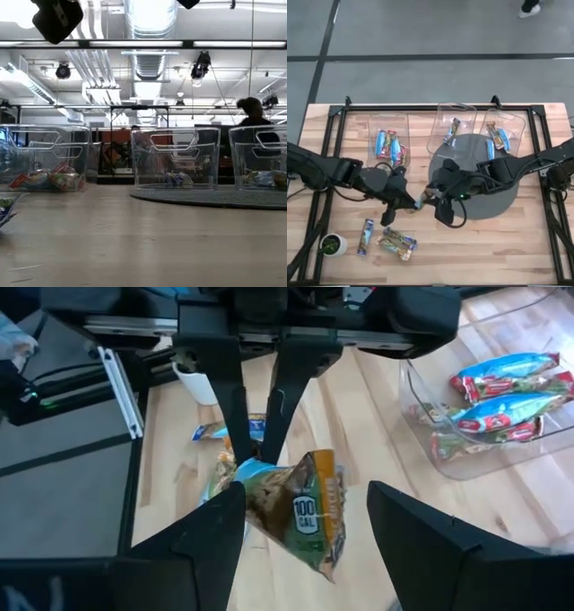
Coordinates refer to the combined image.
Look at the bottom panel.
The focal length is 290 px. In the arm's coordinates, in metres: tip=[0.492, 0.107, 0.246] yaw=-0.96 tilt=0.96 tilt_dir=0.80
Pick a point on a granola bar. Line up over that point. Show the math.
Granola bar: at (292, 513)
Going straight down, the gripper lands at: (314, 498)
Error right in the image ≈ -0.007 m
Error up in the image ≈ -0.007 m
Image right, in the arm's axes = (cos(yaw), sin(yaw)) = (cos(-0.96), sin(-0.96)) = (0.574, -0.819)
Image up, in the arm's axes = (-sin(yaw), cos(yaw)) = (0.819, 0.574)
Move = error right · image right + error up · image up = -0.007 · (0.574, -0.819) + (-0.007) · (0.819, 0.574) = (-0.010, 0.002) m
Target = tip + move = (0.492, 0.107) + (-0.010, 0.002) = (0.482, 0.109) m
Distance to move = √((-0.010)² + 0.002²) = 0.010 m
Lined up before the move (within 0.02 m)? 0.010 < 0.02, so yes
